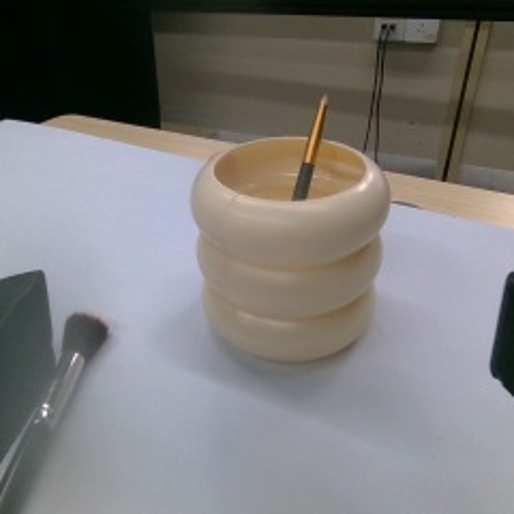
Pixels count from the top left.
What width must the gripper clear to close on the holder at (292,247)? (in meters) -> Approx. 0.095 meters.
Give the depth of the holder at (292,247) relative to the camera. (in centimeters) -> Approx. 20.9 centimeters.
